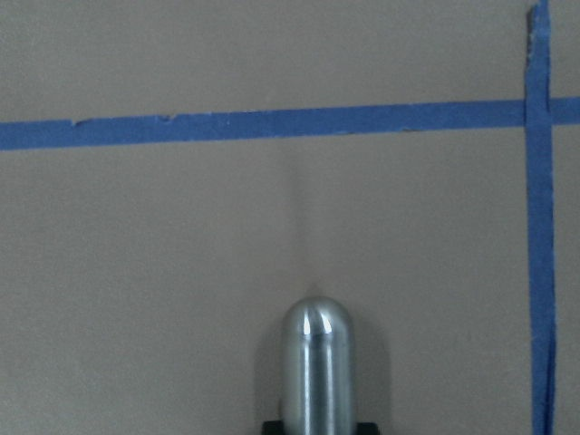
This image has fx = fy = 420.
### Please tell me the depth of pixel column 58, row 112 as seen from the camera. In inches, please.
Pixel column 58, row 112 sits about 5.9 inches away.

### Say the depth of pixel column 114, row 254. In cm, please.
Approximately 15.4 centimeters.

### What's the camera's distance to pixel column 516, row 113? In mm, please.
About 155 millimeters from the camera.

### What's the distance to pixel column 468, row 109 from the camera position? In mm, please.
Pixel column 468, row 109 sits about 154 millimeters away.

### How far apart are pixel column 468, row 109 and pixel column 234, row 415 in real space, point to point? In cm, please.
Looks like 14.4 centimeters.

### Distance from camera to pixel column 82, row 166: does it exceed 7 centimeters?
Yes

